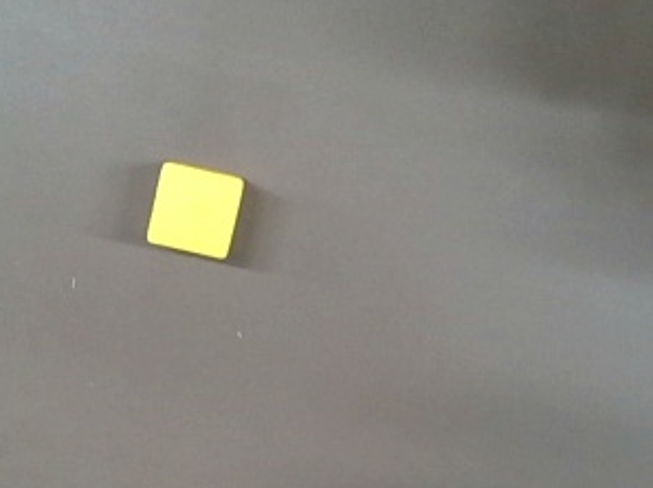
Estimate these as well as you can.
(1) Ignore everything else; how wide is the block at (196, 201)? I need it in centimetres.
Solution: 5.0
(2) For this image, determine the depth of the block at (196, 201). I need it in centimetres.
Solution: 50.9
